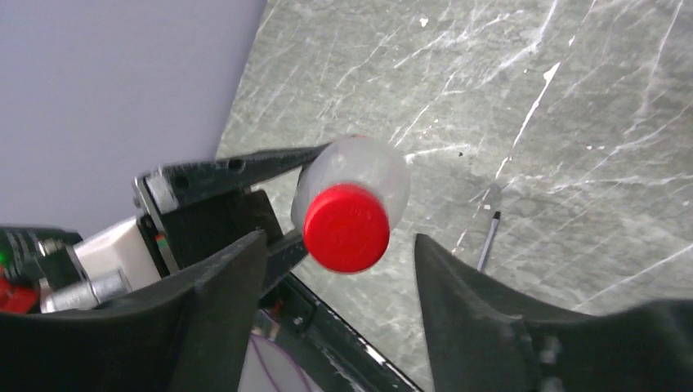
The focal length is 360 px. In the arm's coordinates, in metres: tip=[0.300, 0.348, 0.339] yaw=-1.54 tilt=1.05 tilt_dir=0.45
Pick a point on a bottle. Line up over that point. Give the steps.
Bottle: pixel (352, 189)
Spot straight below the gripper: (339, 238)
Gap right in the picture ≈ 0.018 m
Gap up in the picture ≈ 0.019 m
Picture right, in the arm's axes = (cos(yaw), sin(yaw)) = (cos(-1.54), sin(-1.54)) = (0.031, -1.000)
Picture up, in the arm's axes = (-sin(yaw), cos(yaw)) = (1.000, 0.031)
Move = gap right · picture right + gap up · picture up = 0.018 · (0.031, -1.000) + 0.019 · (1.000, 0.031) = (0.020, -0.017) m
Goal = tip + move = (0.300, 0.348) + (0.020, -0.017) = (0.320, 0.331) m
Distance to move = √(0.020² + (-0.017)²) = 0.026 m
Already lined up (within 0.02 m)? 0.026 ≥ 0.02, so no
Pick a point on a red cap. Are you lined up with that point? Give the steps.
Red cap: pixel (347, 224)
Spot straight below the gripper: (339, 238)
Gap right in the picture ≈ 0.016 m
Gap up in the picture ≈ 0.008 m
Picture right, in the arm's axes = (cos(yaw), sin(yaw)) = (cos(-1.54), sin(-1.54)) = (0.031, -1.000)
Picture up, in the arm's axes = (-sin(yaw), cos(yaw)) = (1.000, 0.031)
Move = gap right · picture right + gap up · picture up = 0.016 · (0.031, -1.000) + 0.008 · (1.000, 0.031) = (0.008, -0.016) m
Goal = tip + move = (0.300, 0.348) + (0.008, -0.016) = (0.308, 0.332) m
Distance to move = √(0.008² + (-0.016)²) = 0.018 m
Lined up (within 0.02 m)? 0.018 < 0.02, so yes
